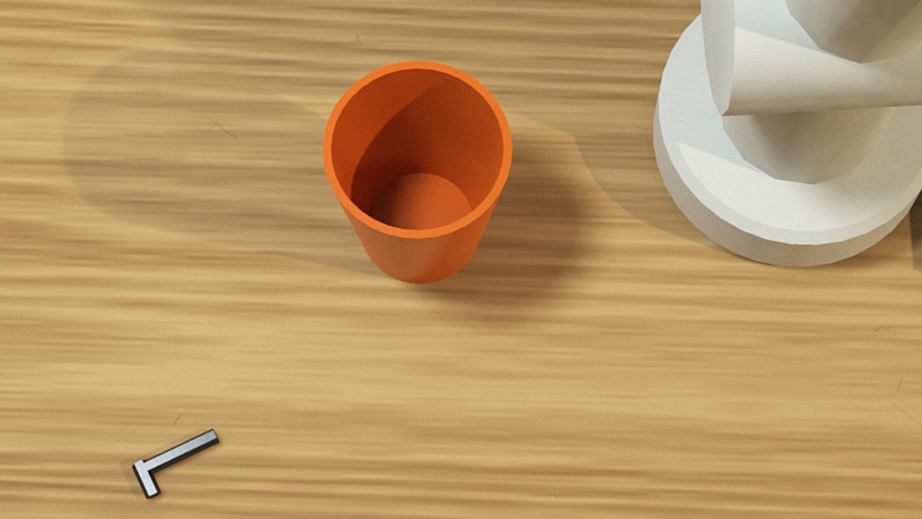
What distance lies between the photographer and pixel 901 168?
0.870 metres

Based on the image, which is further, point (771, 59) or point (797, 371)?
point (797, 371)

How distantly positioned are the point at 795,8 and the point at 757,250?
0.173 meters

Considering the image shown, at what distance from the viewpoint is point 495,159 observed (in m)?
0.838

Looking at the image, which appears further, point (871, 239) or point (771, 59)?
point (871, 239)

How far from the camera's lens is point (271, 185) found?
2.967 ft

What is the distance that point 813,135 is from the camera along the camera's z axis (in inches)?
32.35

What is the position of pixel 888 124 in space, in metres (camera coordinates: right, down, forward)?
(0.163, -0.051, 0.876)

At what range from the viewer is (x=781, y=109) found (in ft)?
2.529

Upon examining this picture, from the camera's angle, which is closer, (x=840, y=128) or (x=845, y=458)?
(x=840, y=128)

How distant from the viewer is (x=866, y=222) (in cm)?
86.5

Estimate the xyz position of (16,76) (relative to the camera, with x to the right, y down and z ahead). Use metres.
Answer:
(-0.178, -0.073, 0.918)

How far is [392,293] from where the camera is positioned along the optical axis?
891 millimetres

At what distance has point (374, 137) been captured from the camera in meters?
0.862

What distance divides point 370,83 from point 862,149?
0.602 feet

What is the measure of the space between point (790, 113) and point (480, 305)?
151mm

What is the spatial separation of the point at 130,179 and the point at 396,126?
0.378 ft

